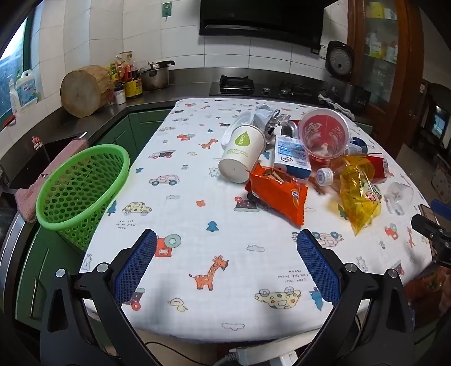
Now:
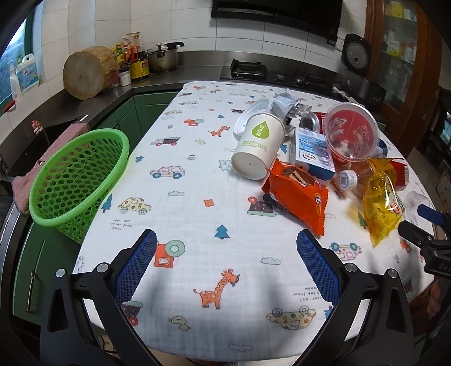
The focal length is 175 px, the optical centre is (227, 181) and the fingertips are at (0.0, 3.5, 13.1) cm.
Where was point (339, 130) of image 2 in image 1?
[316, 134]
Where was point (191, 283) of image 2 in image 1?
[187, 269]
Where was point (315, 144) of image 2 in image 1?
[293, 148]
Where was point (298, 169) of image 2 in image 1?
[277, 171]
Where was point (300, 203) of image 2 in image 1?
[279, 198]
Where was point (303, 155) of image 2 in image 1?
[281, 158]
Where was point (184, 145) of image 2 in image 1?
[178, 157]
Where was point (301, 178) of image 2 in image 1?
[279, 177]
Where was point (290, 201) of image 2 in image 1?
[270, 197]
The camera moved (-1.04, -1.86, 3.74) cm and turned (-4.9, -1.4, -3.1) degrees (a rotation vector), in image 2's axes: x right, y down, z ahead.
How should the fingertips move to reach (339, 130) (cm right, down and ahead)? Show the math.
In image 1: (316, 134)
Lens distortion: too large to triangulate
Estimated depth ~ 23.1 cm
Right of the camera ~ 18.3 cm
Down from the camera ~ -8.3 cm
From the fingertips = (right, down, depth) - fingertips = (18.3, -8.3, 23.1) - (0.0, 3.5, 13.1) = (18.3, -11.8, 10.0) cm
Between the fingers? no
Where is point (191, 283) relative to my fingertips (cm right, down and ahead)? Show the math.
In image 1: (187, 269)
Lens distortion: too large to triangulate
Estimated depth ~ 14.8 cm
Right of the camera ~ -3.5 cm
Down from the camera ~ 10.0 cm
From the fingertips = (right, down, depth) - fingertips = (-3.5, 10.0, 14.8) - (0.0, 3.5, 13.1) = (-3.5, 6.5, 1.7) cm
Between the fingers? no
